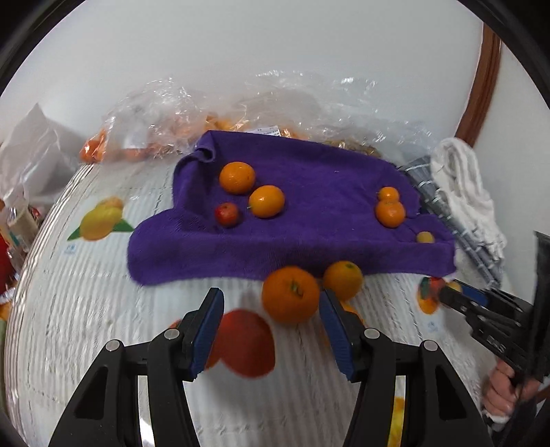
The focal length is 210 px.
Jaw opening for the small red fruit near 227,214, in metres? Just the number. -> 0.023
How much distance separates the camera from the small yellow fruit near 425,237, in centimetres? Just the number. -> 22.2
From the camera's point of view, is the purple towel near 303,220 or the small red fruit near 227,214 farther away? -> purple towel
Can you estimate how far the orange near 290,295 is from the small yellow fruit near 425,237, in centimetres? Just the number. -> 21.2
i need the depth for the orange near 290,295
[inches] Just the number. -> 5.2
